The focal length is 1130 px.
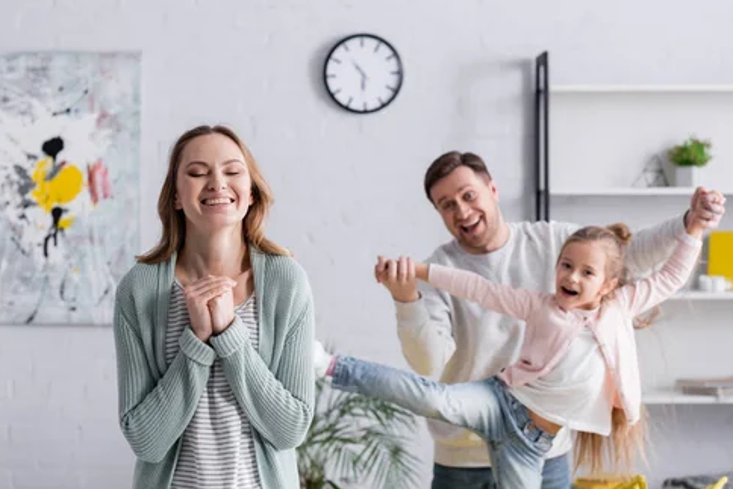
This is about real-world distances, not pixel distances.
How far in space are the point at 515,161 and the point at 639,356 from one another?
2.64 feet

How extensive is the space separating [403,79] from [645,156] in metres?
0.90

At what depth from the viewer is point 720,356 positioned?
4.05m

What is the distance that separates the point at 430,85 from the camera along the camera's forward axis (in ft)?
13.2

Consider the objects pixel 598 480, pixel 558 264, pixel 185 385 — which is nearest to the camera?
pixel 185 385

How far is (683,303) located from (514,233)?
165 cm

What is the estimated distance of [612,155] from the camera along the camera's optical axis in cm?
401

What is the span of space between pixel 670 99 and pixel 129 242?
78.4 inches

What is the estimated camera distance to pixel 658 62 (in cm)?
401

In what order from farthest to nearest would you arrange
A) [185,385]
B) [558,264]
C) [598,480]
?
[598,480], [558,264], [185,385]

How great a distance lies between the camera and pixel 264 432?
168 centimetres

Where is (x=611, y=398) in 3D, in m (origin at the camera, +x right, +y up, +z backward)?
(0.49, -0.31, -2.27)

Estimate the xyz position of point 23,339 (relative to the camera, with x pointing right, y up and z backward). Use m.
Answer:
(-1.23, -0.34, -4.08)

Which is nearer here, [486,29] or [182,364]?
[182,364]

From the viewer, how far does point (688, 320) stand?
4055 mm

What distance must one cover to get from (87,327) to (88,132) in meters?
0.70

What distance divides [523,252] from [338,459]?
53.6 inches

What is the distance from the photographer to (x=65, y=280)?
406cm

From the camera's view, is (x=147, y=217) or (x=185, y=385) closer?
(x=185, y=385)

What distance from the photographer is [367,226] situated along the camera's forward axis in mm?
4031

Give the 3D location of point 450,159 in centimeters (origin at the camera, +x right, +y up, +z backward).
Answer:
(18, 18, -243)

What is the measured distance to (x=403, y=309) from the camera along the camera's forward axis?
231 centimetres

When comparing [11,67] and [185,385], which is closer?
[185,385]
